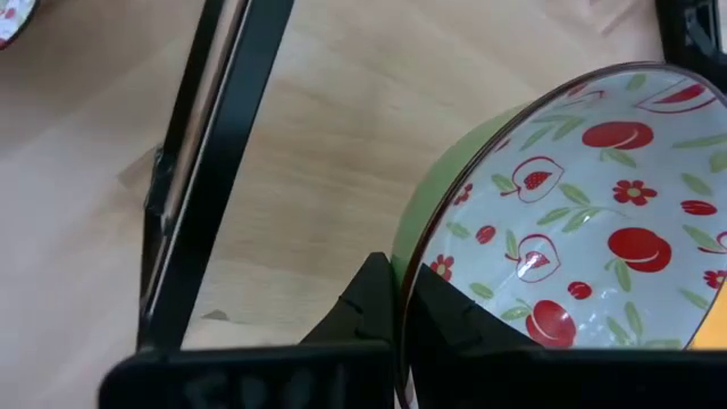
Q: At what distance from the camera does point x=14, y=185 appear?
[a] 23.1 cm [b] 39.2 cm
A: a
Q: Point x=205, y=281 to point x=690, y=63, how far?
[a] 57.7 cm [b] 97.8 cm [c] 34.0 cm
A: a
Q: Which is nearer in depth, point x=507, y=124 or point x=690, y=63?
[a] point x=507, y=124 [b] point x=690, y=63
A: a
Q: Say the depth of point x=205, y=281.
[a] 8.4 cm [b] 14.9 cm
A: b
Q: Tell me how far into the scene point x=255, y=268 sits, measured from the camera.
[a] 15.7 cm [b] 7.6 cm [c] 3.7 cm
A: a
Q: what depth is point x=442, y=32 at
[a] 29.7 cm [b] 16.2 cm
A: b
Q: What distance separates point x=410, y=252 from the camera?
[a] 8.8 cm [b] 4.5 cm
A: a
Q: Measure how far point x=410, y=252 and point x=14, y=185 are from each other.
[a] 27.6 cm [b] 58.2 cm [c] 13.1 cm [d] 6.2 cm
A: a
